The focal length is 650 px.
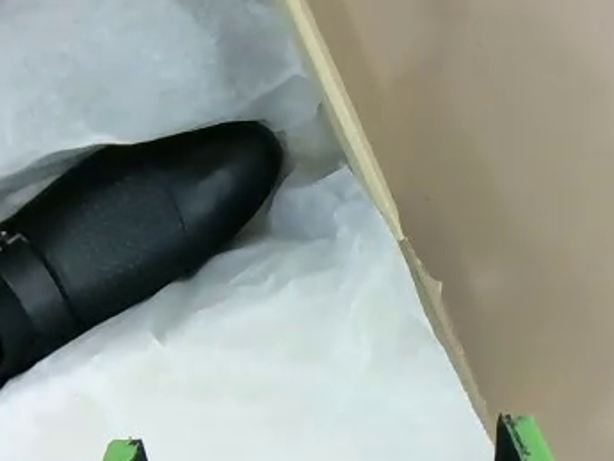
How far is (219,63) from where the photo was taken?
278 mm

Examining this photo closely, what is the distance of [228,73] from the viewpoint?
0.280m

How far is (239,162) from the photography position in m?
0.278

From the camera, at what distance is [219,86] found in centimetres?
28.1

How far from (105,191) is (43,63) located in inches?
2.66

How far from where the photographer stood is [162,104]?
28.2 centimetres

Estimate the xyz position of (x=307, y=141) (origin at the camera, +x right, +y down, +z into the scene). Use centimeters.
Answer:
(0.0, -4.0, 28.8)

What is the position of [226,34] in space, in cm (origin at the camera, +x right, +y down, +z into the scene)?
(-3.5, -8.6, 27.4)

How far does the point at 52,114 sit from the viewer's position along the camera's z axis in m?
0.282

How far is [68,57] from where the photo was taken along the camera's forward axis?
10.83 inches

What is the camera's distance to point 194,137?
28.3 cm

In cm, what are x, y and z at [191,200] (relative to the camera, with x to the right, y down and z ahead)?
(-5.0, -1.3, 27.6)

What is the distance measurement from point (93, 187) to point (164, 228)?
3.8 centimetres

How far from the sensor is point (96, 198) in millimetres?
277
